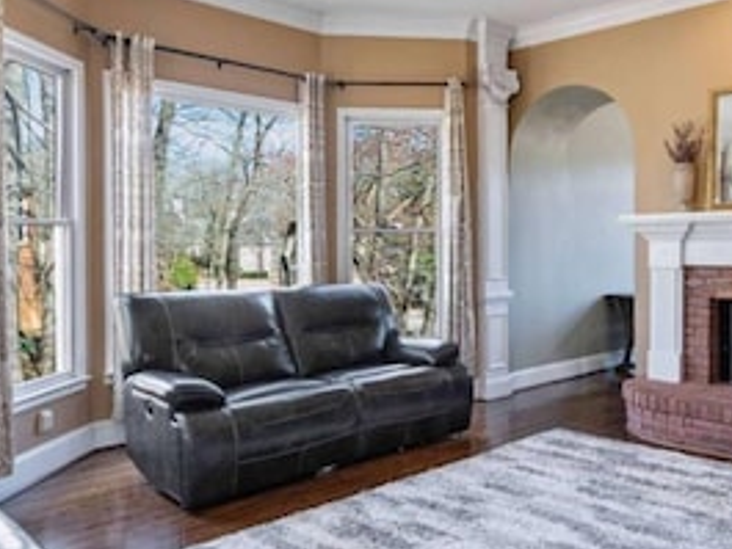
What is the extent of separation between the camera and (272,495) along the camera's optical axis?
12.5 feet

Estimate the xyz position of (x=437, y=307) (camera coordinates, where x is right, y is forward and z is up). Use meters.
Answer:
(0.58, 5.92, -0.26)

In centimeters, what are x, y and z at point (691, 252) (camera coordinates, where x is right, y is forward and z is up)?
(217, 493, 15)

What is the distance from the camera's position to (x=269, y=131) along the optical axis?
220 inches

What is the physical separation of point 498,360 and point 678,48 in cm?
263

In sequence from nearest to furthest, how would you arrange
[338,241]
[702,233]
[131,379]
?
1. [131,379]
2. [702,233]
3. [338,241]

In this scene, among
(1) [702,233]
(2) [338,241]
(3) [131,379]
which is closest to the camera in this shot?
(3) [131,379]

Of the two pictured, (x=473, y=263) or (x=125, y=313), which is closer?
(x=125, y=313)

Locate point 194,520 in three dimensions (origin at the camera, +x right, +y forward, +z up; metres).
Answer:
(-0.75, 3.49, -1.10)

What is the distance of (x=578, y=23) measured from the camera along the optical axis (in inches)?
222

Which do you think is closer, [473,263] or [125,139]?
[125,139]

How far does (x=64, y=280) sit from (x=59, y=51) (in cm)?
129

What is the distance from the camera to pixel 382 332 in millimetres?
5042

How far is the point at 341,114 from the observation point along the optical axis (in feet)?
19.0

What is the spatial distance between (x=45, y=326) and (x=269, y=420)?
1560 millimetres

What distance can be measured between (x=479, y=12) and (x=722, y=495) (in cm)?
377

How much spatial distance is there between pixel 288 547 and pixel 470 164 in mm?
3585

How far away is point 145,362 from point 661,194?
3.52m

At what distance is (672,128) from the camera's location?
509cm

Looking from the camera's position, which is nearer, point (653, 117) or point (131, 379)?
point (131, 379)

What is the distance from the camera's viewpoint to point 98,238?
470 cm

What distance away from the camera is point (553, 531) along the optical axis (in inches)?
124

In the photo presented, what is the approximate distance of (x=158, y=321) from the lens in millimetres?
4308
